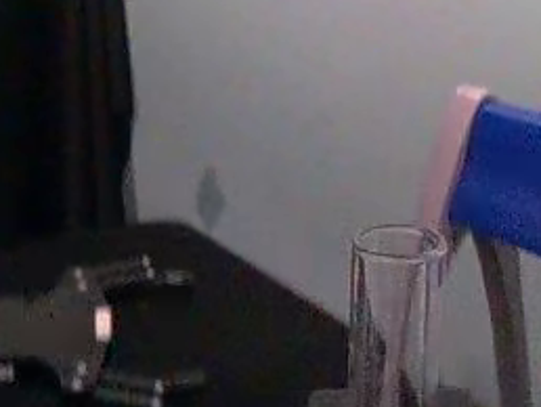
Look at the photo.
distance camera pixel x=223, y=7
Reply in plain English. The estimated depth of pixel x=223, y=7 from the camera is 85.3 centimeters.
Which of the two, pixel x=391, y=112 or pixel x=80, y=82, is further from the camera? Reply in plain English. Comparing pixel x=391, y=112 with pixel x=80, y=82, the object at greater depth is pixel x=80, y=82.
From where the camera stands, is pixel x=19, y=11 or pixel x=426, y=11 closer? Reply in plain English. Looking at pixel x=19, y=11 and pixel x=426, y=11, the camera sits closer to pixel x=426, y=11.
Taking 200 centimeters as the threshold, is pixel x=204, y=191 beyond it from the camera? No
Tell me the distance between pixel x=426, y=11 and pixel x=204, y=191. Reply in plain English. The real-world distance between pixel x=426, y=11 and pixel x=204, y=191 is approximately 42.6 centimeters.
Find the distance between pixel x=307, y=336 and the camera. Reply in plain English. The z-distance from the camera to pixel x=307, y=336 is 74.1 centimeters.
